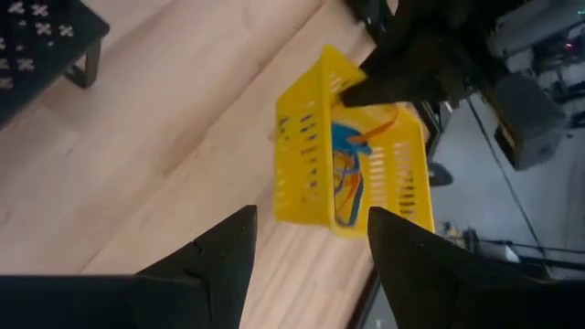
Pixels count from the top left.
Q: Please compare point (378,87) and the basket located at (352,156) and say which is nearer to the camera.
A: point (378,87)
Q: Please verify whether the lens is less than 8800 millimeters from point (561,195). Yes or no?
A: yes
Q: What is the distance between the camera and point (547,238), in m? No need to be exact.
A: approximately 3.74 meters
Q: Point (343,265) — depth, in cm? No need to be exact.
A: approximately 51 centimeters
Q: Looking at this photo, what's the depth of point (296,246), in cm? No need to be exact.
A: approximately 45 centimeters
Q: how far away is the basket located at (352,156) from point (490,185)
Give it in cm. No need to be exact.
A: approximately 331 centimeters
